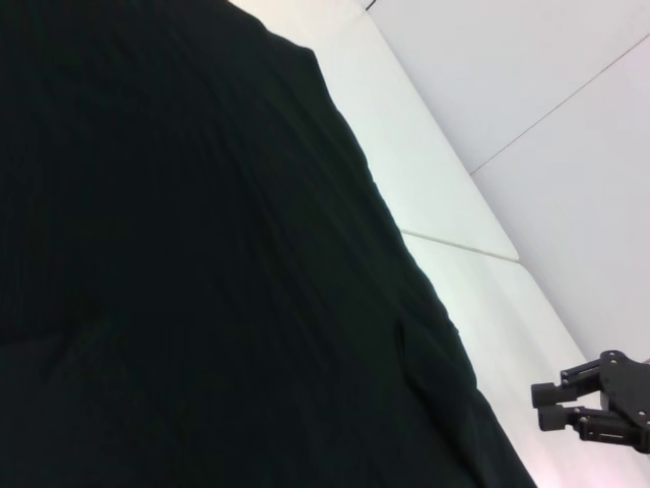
- the surface at column 172, row 16 vs the surface at column 467, row 67 farther: the surface at column 467, row 67
- the surface at column 203, row 192 depth estimate: 0.428 meters
- the surface at column 267, row 395 range from camera: 0.353 meters
- nearer of the surface at column 629, row 450 and the surface at column 391, row 415: the surface at column 391, row 415
